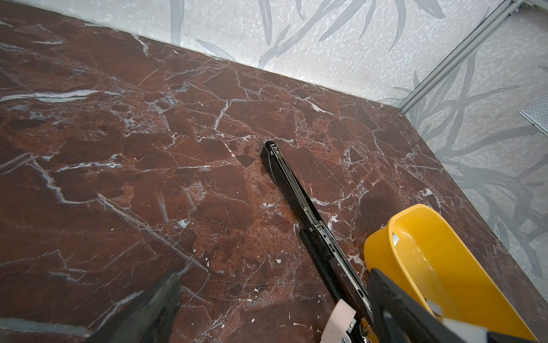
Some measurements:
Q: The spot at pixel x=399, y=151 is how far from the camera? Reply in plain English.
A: From where the picture was taken, the spot at pixel x=399, y=151 is about 53.7 centimetres away.
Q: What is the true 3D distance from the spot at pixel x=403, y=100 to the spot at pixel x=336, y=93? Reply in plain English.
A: distance from the spot at pixel x=403, y=100 to the spot at pixel x=336, y=93 is roughly 36.3 centimetres
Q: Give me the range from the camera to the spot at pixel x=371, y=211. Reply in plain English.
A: The estimated depth of the spot at pixel x=371, y=211 from the camera is 36.2 centimetres.
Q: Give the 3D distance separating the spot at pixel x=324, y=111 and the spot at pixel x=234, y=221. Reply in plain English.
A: The vector from the spot at pixel x=324, y=111 to the spot at pixel x=234, y=221 has a length of 36.5 centimetres.
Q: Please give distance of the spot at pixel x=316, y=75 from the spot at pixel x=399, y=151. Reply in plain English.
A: Going straight from the spot at pixel x=316, y=75 to the spot at pixel x=399, y=151 covers 31.3 centimetres.
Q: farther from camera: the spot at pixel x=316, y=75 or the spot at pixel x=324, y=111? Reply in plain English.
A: Of the two, the spot at pixel x=316, y=75 and the spot at pixel x=324, y=111, the farther is the spot at pixel x=316, y=75.
